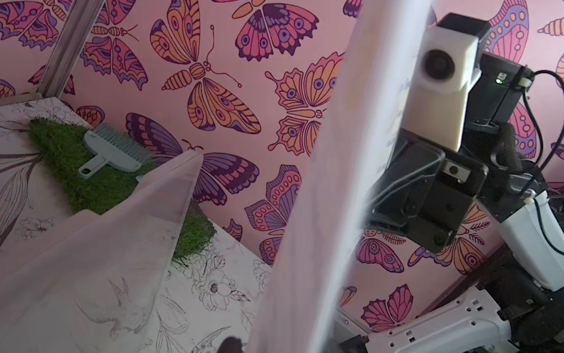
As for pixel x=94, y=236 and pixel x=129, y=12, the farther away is pixel x=129, y=12.
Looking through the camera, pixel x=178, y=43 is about 71.4 cm away.
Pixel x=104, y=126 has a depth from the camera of 74.0 cm.
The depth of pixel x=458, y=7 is 62.8 cm.
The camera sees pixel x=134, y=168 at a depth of 68.8 cm.
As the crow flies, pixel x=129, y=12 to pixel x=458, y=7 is 65.9 cm.
